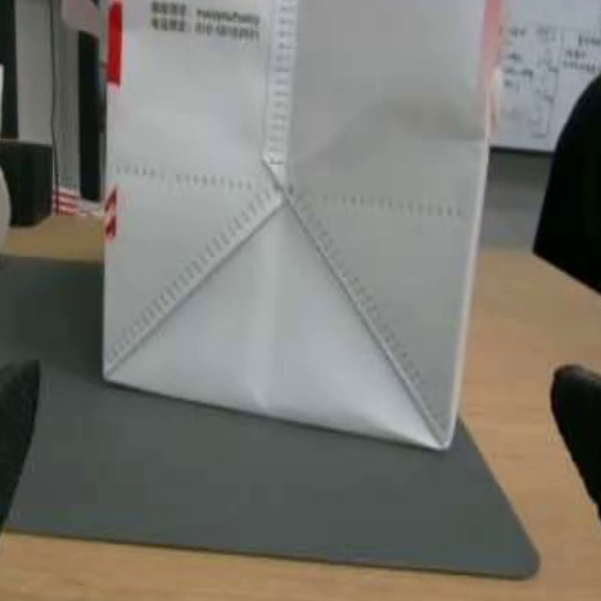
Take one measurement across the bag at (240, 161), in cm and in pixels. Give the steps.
True size ≈ 19.0 cm
Edges: (106, 158), (485, 168)
Size in the image = √((485 − 106)² + (168 − 158)²) = 379 px
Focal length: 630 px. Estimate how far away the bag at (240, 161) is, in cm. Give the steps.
Distance = focal length × true size ÷ size in the image = 630 × 19.0 ÷ 379 = 31.6 cm
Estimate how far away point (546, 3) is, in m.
2.338
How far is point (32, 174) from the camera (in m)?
0.739
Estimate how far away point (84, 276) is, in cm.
55.6
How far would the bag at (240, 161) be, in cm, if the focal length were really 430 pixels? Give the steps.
Distance = focal length × true size ÷ size in the image = 430 × 19.0 ÷ 379 = 21.6 cm
